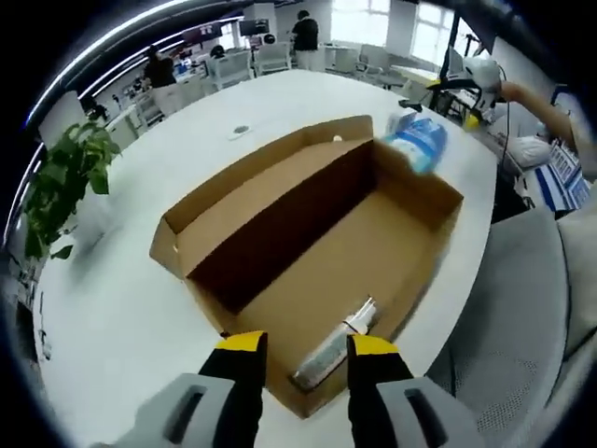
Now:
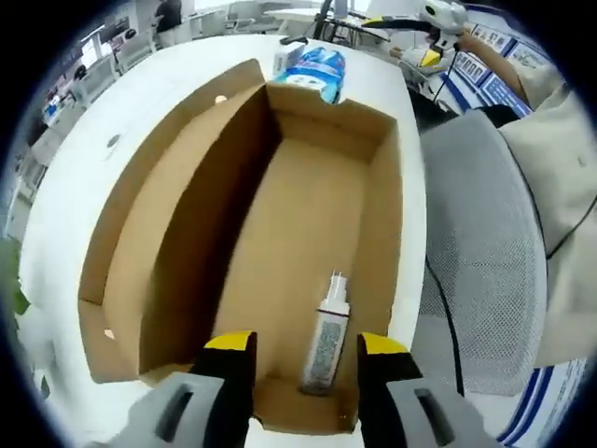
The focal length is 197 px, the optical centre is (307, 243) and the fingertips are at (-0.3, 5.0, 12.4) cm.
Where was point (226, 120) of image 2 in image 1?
[334, 157]
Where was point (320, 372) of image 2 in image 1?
[314, 368]
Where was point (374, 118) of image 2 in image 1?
[448, 193]
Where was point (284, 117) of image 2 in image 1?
[380, 171]
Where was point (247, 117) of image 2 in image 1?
[351, 161]
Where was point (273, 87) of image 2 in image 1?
[379, 144]
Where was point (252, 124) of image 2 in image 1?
[353, 168]
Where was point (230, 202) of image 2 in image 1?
[314, 220]
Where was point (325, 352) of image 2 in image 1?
[327, 354]
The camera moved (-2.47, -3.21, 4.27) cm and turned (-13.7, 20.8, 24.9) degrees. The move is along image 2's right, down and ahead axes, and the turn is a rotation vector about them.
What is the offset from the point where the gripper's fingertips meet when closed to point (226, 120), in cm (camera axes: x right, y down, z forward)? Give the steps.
Match in image 1: (334, 157)
Lens distortion: too large to triangulate
Depth: about 13.6 cm
Right of the camera: about -7.1 cm
Down from the camera: about -10.7 cm
Offset = (right, down, depth) - fingertips = (-7.1, -10.7, 13.6) - (-0.3, 5.0, 12.4) = (-6.8, -15.7, 1.2) cm
Between the fingers? no
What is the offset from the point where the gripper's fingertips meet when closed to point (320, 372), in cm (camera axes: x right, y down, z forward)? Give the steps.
Match in image 1: (314, 368)
Lens distortion: too large to triangulate
Depth: about 14.6 cm
Right of the camera: about 1.1 cm
Down from the camera: about 11.4 cm
Offset = (right, down, depth) - fingertips = (1.1, 11.4, 14.6) - (-0.3, 5.0, 12.4) = (1.4, 6.4, 2.2) cm
Between the fingers? no
